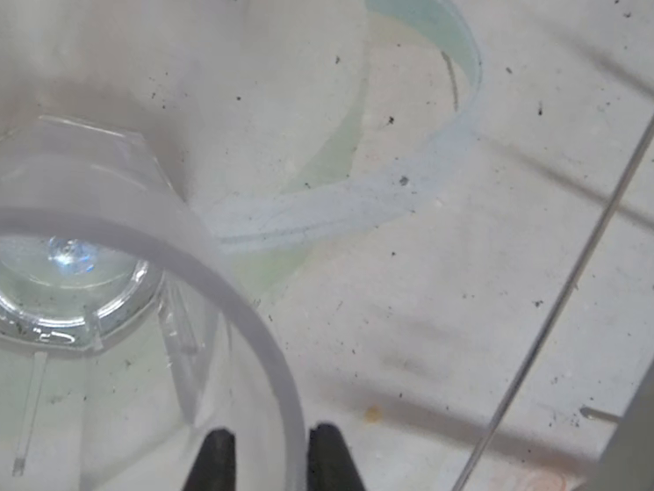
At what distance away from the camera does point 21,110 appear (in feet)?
0.474

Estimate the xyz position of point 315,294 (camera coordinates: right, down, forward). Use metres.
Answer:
(-0.005, 0.013, 0.195)

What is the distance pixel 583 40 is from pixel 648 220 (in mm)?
73

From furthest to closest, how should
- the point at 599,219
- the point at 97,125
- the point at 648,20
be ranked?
the point at 599,219, the point at 648,20, the point at 97,125

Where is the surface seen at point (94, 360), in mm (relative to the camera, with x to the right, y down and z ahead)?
(-70, 31, 179)

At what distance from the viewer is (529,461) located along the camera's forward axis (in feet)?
0.836

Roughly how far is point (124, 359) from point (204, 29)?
0.095 m

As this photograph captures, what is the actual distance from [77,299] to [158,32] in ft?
0.247

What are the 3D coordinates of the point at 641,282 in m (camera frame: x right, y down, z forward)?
(0.116, 0.010, 0.239)

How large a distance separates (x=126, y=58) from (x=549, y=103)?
0.443ft

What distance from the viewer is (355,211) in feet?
0.616

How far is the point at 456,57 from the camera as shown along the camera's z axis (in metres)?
0.179

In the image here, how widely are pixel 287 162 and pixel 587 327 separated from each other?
0.443 feet

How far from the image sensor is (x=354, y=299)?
20.0 cm

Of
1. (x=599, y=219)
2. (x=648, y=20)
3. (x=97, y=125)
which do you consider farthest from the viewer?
(x=599, y=219)

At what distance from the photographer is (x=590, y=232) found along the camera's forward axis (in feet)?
0.729

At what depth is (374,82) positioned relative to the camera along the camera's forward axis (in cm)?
17.4

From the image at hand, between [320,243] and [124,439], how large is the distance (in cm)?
8.3

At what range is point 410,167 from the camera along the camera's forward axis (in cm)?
18.8

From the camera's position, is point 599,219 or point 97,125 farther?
point 599,219

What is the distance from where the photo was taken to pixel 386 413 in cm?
22.2

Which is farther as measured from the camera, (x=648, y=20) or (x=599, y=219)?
(x=599, y=219)
